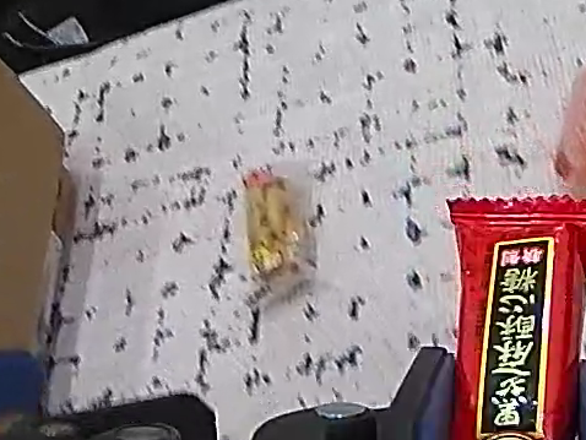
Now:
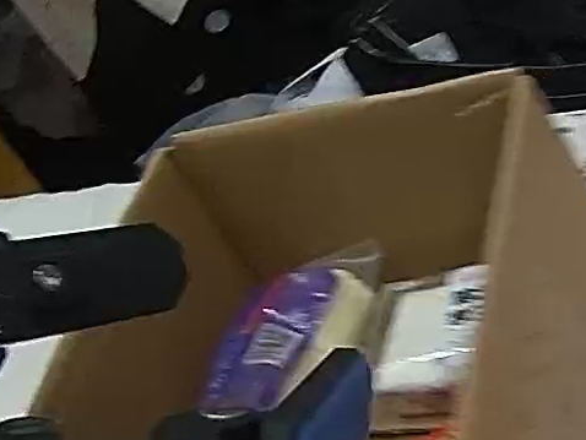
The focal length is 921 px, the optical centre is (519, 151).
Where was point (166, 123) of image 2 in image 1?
out of view
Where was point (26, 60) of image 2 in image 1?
out of view
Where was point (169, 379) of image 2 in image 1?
out of view
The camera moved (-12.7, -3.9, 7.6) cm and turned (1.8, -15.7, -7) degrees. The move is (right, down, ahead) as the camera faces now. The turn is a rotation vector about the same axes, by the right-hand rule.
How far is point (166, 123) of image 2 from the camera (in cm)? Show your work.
Same point in image 1: out of view, so can't triangulate
Estimated depth ≈ 135.0 cm
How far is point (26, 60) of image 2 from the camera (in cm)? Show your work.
Same point in image 1: out of view, so can't triangulate
Estimated depth ≈ 143.1 cm
